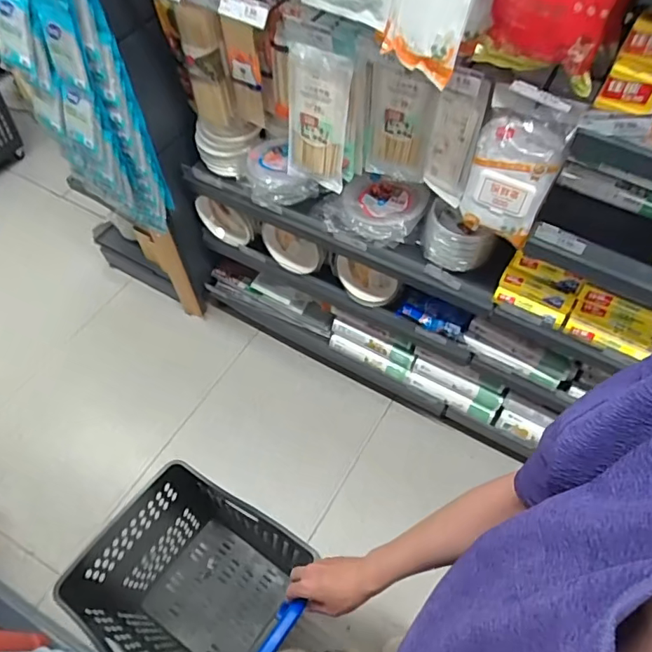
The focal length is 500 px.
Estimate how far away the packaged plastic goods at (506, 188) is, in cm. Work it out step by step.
Opposite edges: (534, 118), (486, 229)
Actual size ≈ 24.2 cm
Size in pixels = √((534 - 486)² + (229 - 118)²) = 121 px
Distance = focal length · actual size / size in pixels = 500 · 24.2 / 121 = 100.0 cm
